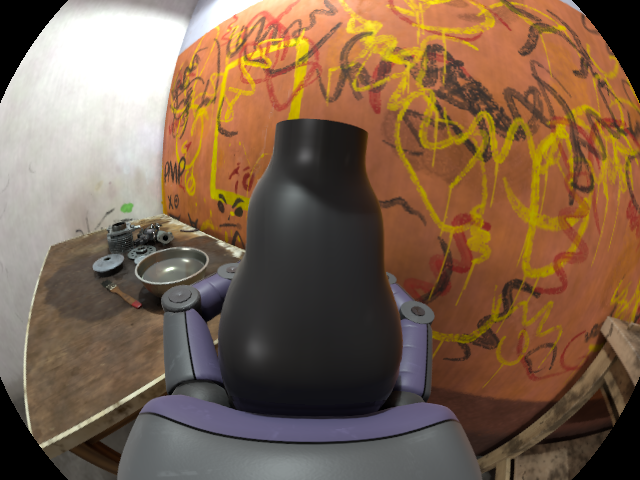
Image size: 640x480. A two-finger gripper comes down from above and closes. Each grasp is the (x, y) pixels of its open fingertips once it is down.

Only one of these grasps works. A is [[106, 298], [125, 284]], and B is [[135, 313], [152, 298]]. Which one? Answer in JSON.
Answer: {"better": "A", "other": "slips"}

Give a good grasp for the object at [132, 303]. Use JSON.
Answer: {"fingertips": [[112, 301], [128, 288]]}

